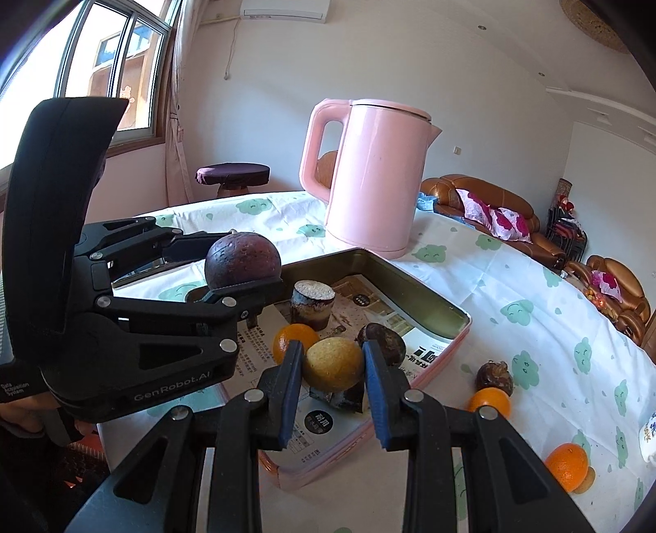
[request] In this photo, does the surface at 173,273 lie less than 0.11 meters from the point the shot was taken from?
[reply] no
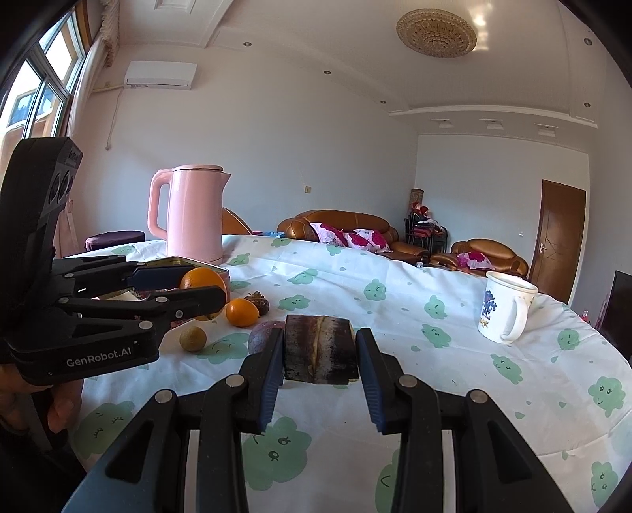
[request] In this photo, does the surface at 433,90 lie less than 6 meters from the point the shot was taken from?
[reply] yes
